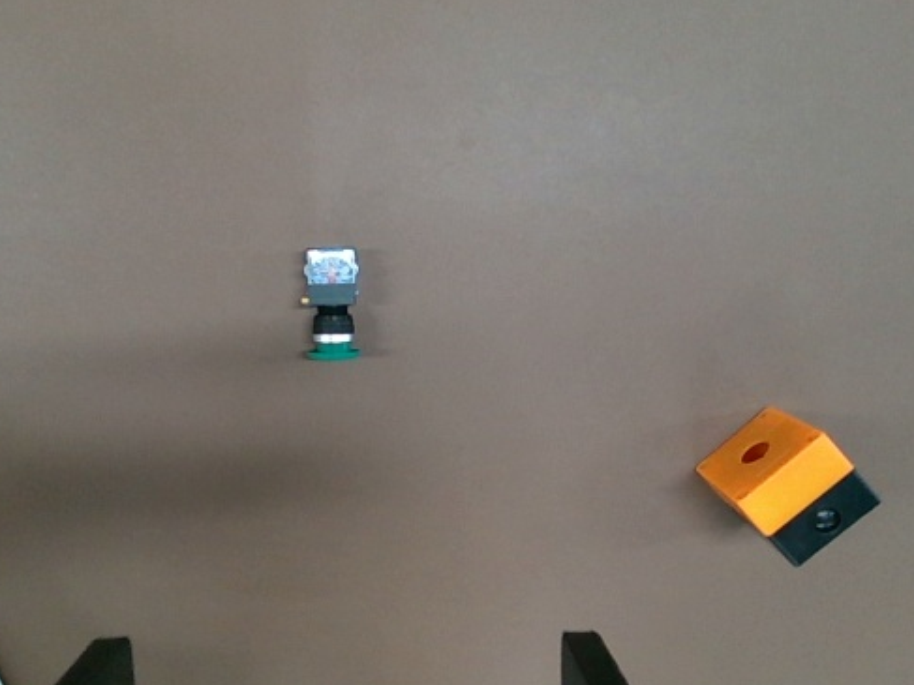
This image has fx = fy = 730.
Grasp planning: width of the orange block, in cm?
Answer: approximately 9.5 cm
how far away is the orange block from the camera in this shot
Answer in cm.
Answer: approximately 47.4 cm
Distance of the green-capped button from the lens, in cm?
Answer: approximately 50.7 cm
